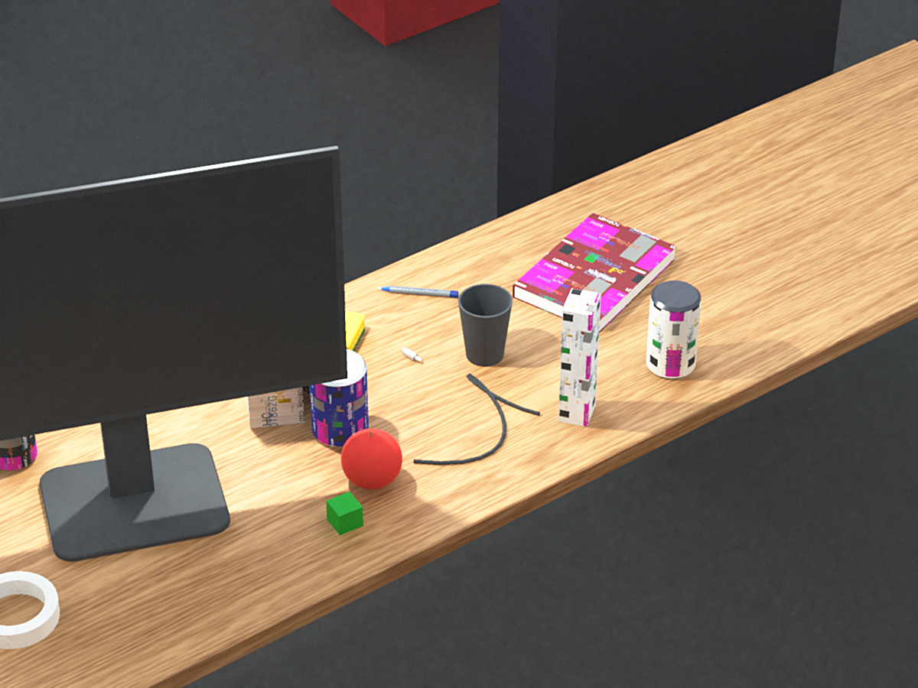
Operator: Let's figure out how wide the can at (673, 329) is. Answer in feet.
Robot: 0.2
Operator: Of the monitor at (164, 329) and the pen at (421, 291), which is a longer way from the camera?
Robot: pen
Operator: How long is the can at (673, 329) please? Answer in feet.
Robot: 0.4
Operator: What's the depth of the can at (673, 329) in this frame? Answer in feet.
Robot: 10.1
